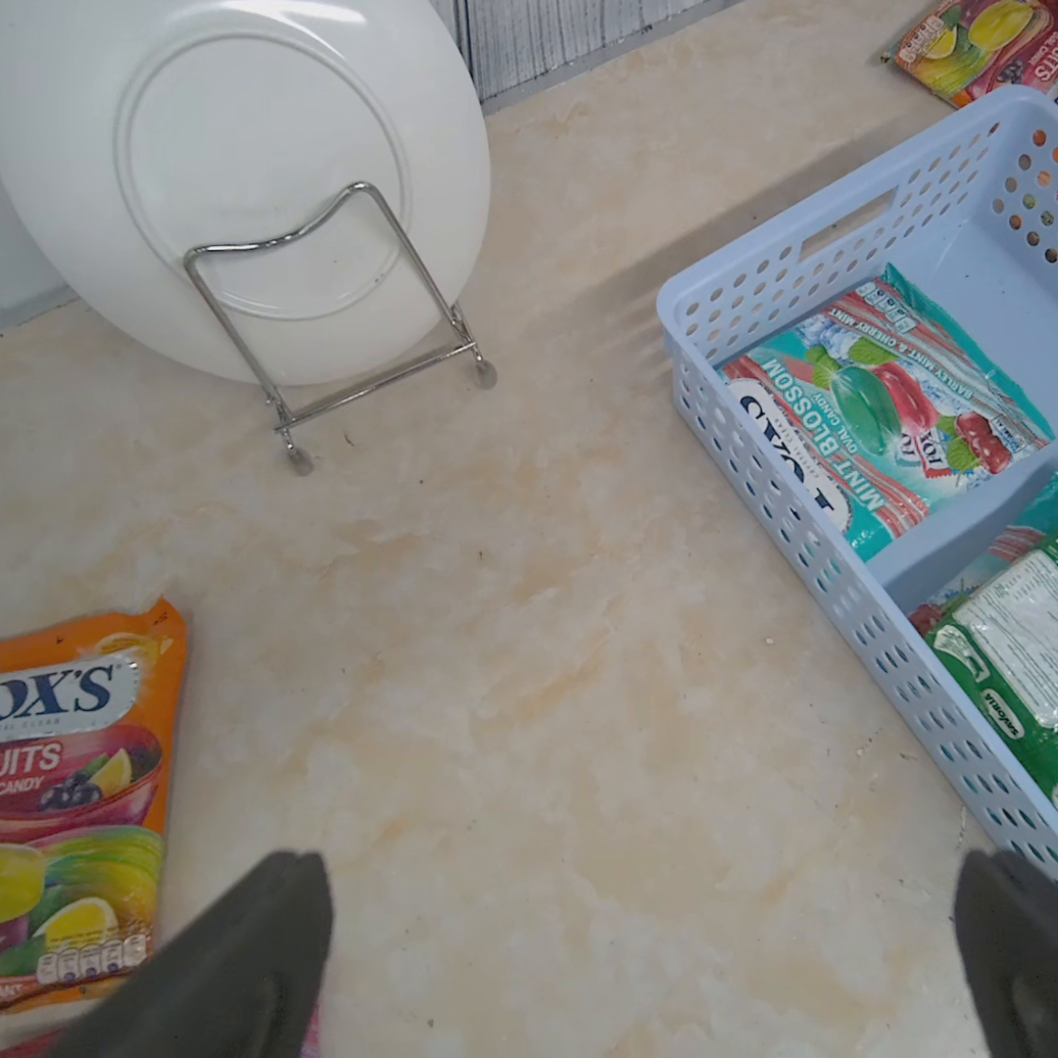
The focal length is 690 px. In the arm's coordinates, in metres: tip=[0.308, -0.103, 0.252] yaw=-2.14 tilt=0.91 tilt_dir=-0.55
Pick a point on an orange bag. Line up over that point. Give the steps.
Orange bag: at (19, 810)
Spot straight below the gripper: (631, 842)
Error right in the image ≈ -0.267 m
Error up in the image ≈ 0.012 m
Image right, in the arm's axes = (cos(yaw), sin(yaw)) = (cos(-2.14), sin(-2.14)) = (-0.539, -0.842)
Image up, in the arm's axes = (-sin(yaw), cos(yaw)) = (0.842, -0.539)
Move = error right × image right + error up × image up = -0.267 × (-0.539, -0.842) + 0.012 × (0.842, -0.539) = (0.154, 0.218) m
Goal = tip + move = (0.308, -0.103) + (0.154, 0.218) = (0.462, 0.115) m
Length of the move = √(0.154² + 0.218²) = 0.267 m
Lined up already (within 0.02 m)? 0.267 ≥ 0.02, so no
